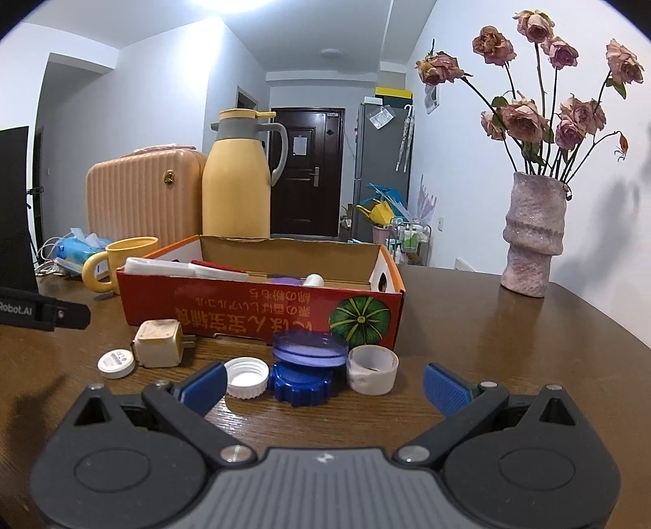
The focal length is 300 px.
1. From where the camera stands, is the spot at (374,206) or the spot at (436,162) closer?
That's the spot at (436,162).
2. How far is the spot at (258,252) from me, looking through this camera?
Around 51.0 centimetres.
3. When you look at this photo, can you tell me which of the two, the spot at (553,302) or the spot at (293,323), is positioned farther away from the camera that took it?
That's the spot at (553,302).
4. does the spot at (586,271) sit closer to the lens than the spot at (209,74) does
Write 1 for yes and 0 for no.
1
